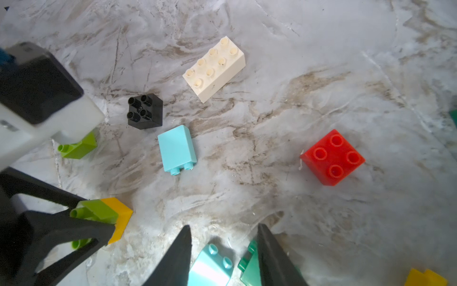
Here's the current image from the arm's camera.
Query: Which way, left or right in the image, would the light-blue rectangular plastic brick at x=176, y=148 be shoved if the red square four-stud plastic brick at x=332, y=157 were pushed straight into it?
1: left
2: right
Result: 1
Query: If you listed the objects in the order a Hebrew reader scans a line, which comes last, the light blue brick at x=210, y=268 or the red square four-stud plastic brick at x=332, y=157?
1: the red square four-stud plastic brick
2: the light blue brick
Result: 2
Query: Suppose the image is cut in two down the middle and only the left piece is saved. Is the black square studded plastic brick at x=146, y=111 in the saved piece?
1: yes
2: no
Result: 1
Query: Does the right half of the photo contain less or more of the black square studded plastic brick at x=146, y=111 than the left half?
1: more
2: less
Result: 2
